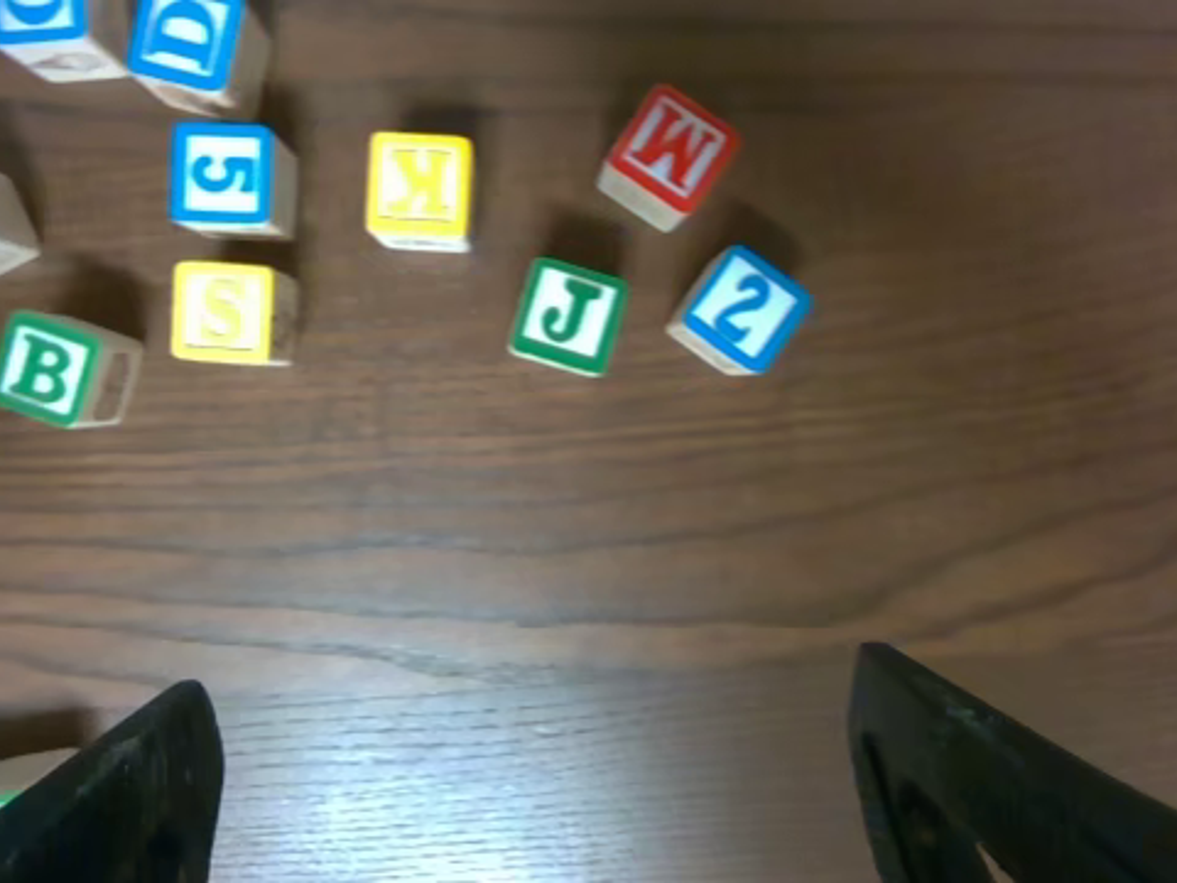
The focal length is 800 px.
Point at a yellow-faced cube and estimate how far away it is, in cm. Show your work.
Location: (420, 163)
Opposite edges: (417, 247), (423, 135)
Apparent size = √((423 − 417)² + (247 − 135)²) = 112 px
Physical size ≈ 3.3 cm
Distance = focal length × physical size / apparent size = 800 × 3.3 / 112 = 23.6 cm
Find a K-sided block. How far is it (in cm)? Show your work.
Location: (746, 305)
Opposite edges: (695, 283), (783, 345)
Apparent size = √((783 − 695)² + (345 − 283)²) = 108 px
Physical size ≈ 3.3 cm
Distance = focal length × physical size / apparent size = 800 × 3.3 / 108 = 24.4 cm
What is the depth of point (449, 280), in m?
0.27
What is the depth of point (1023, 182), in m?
0.27
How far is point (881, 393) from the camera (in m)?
0.27
